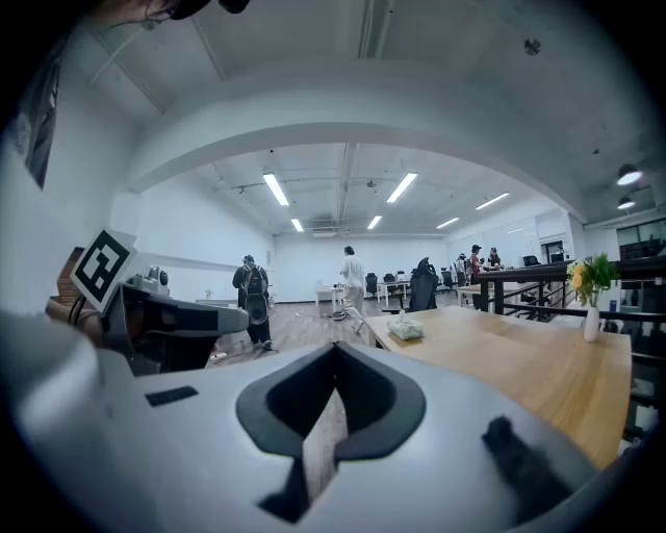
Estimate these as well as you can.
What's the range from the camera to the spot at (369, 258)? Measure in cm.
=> around 584 cm
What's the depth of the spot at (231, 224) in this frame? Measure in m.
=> around 3.52 m
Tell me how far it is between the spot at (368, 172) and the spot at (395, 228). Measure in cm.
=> around 288 cm
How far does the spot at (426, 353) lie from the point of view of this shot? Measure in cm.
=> around 50 cm
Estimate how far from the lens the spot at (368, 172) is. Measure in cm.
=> around 353 cm
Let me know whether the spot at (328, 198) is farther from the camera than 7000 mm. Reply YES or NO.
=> NO
